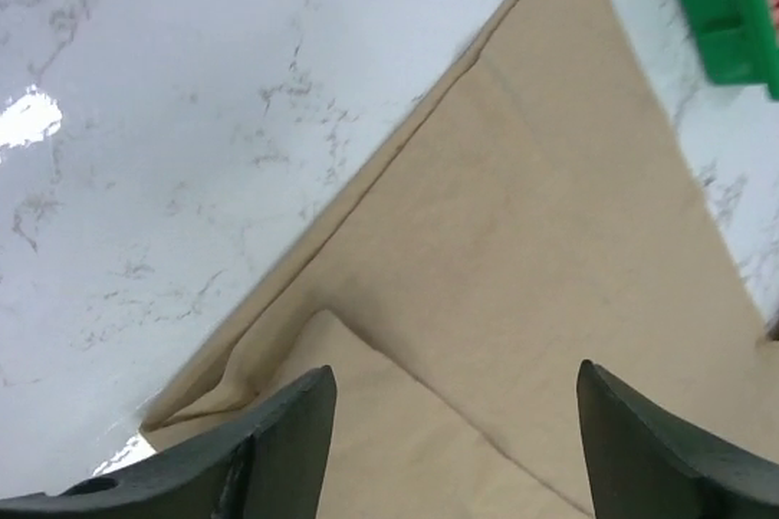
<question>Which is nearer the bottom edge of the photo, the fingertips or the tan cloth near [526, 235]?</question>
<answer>the fingertips</answer>
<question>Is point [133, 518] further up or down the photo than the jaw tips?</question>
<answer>down</answer>
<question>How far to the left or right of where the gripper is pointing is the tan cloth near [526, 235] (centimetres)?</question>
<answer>4.4 cm to the right</answer>
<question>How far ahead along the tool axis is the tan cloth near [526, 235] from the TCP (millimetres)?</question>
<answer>~176 mm</answer>
